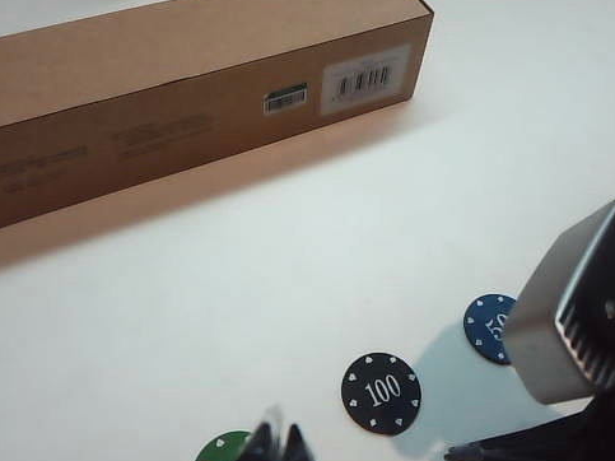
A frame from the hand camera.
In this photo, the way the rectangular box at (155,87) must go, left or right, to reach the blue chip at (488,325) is right.
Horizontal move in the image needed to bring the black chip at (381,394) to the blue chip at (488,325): right.
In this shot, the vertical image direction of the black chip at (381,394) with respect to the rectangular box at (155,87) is down.
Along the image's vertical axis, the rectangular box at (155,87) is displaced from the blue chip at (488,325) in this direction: up.
